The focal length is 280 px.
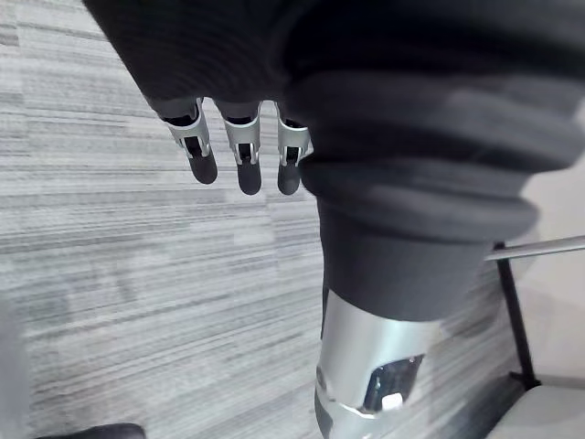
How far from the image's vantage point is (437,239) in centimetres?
6.2

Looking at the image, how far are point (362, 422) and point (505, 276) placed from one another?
1416 millimetres

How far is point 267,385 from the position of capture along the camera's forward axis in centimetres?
57.8

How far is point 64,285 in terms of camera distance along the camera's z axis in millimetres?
444

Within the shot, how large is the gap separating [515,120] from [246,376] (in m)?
0.619

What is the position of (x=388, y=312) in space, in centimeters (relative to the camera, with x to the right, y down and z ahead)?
(2.2, 2.1, 6.9)

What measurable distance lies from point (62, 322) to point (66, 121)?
1.118 ft

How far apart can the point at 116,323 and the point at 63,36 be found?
0.532 m

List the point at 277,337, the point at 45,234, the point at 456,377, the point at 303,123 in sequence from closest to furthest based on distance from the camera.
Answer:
the point at 303,123, the point at 45,234, the point at 277,337, the point at 456,377

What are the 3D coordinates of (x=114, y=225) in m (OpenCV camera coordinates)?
(-0.328, -0.005, 0.491)

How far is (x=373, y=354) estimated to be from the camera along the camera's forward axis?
0.073 metres

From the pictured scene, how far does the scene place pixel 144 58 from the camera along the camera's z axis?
2.88 inches

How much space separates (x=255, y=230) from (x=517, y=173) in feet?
1.914

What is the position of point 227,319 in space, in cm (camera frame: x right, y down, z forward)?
(-14.8, 18.5, 56.0)

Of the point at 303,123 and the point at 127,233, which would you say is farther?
the point at 127,233

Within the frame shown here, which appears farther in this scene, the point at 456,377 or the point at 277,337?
the point at 456,377

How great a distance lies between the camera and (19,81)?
45.7cm

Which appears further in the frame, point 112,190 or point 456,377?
point 456,377

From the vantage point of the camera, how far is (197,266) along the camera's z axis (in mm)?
548

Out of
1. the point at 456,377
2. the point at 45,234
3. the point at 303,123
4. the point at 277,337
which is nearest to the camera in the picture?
the point at 303,123

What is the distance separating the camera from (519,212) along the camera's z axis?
6.3 cm

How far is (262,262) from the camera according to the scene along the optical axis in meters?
0.619

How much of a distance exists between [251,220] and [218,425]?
0.404 metres
